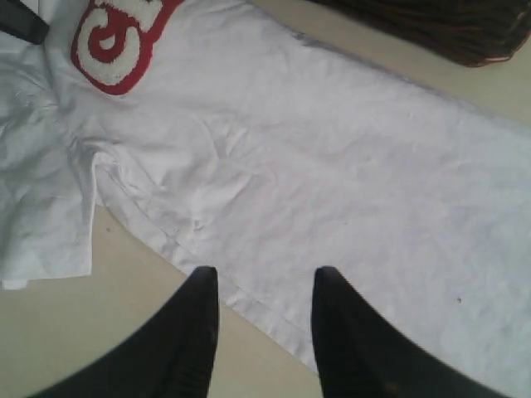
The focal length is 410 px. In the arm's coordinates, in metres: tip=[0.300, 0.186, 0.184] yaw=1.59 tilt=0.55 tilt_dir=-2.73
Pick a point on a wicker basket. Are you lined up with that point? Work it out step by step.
Wicker basket: at (474, 32)
Where the gripper would land: (320, 263)
Gap right in the picture: about 0.113 m
Gap up in the picture: about 0.170 m
Picture right, in the arm's axes = (cos(yaw), sin(yaw)) = (cos(1.59), sin(1.59)) = (-0.019, 1.000)
Picture up, in the arm's axes = (-sin(yaw), cos(yaw)) = (-1.000, -0.019)
Move = gap right * picture right + gap up * picture up = 0.113 * (-0.019, 1.000) + 0.170 * (-1.000, -0.019) = (-0.172, 0.110) m
New position = tip + move = (0.300, 0.186) + (-0.172, 0.110) = (0.128, 0.296) m
Length of the move = sqrt((-0.172)^2 + 0.110^2) = 0.204 m
Lined up (within 0.02 m)? 0.204 >= 0.02, so no
